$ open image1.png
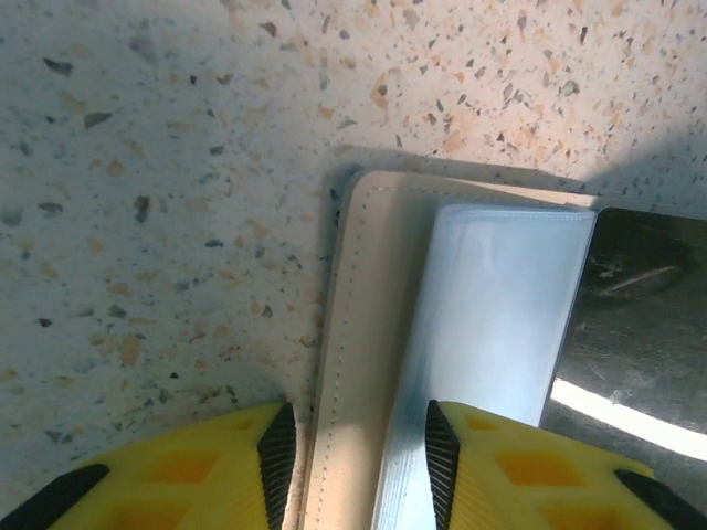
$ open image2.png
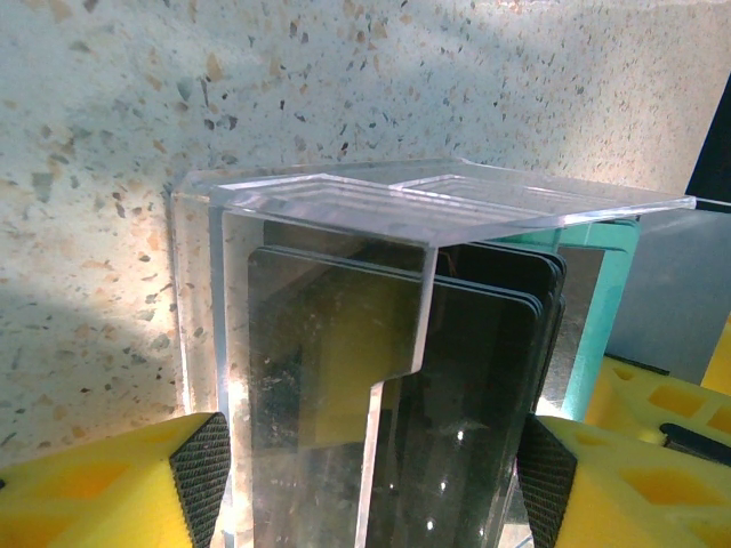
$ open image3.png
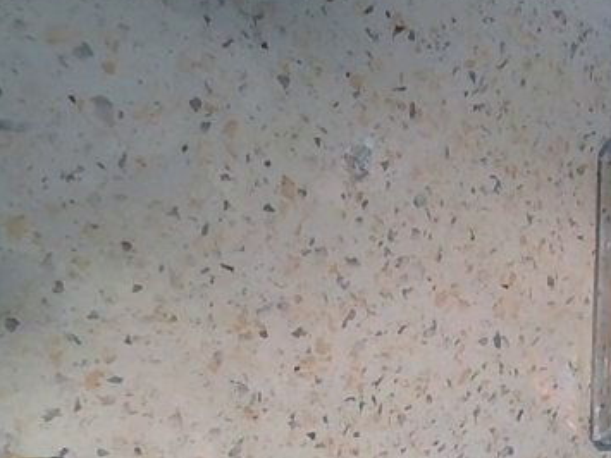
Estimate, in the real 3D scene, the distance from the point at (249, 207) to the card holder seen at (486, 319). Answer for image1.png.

Around 6.2 cm.

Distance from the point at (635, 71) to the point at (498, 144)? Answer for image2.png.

Close to 15.1 cm.

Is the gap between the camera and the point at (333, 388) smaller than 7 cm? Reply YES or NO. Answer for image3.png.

NO

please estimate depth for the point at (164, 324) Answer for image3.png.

The camera is 13.7 cm from the point at (164, 324).

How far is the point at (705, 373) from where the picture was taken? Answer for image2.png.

14.2 cm.

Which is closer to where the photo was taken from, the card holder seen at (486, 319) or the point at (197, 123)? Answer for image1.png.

the point at (197, 123)

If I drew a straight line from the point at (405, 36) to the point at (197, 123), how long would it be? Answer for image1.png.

4.2 cm

